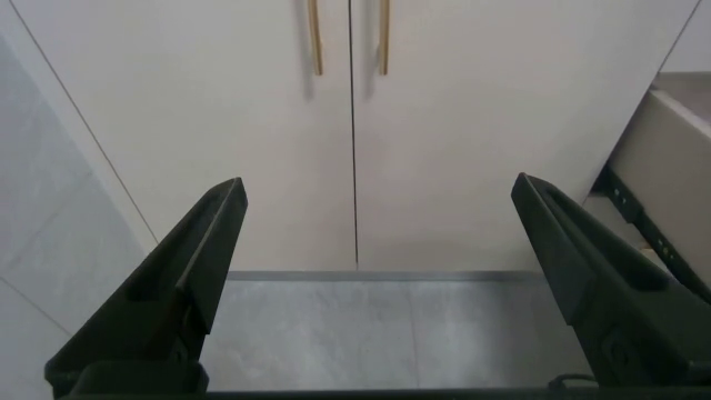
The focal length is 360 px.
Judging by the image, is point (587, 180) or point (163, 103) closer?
point (163, 103)

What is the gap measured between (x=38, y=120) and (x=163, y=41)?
0.725 ft

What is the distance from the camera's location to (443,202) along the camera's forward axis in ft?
2.061

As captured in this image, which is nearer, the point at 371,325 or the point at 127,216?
the point at 127,216

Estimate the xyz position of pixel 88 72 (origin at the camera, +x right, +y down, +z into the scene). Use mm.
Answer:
(-352, -179, 470)

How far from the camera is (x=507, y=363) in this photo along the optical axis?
73.1cm

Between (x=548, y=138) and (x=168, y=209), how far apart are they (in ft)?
2.124

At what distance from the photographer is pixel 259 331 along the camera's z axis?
781mm

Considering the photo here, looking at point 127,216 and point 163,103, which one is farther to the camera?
point 127,216

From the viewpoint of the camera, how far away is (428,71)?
1.522ft

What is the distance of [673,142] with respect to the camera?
47.6cm

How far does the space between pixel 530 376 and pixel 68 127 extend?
930 mm

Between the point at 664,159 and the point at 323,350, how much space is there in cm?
67.2

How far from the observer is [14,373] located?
0.467 meters

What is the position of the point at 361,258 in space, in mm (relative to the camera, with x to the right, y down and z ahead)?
(18, 106, 735)

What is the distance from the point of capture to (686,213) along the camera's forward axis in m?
0.459

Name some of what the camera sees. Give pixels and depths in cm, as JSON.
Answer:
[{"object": "cabinet doors", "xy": [478, 132], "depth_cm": 52.9}]

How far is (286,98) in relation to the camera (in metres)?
0.493
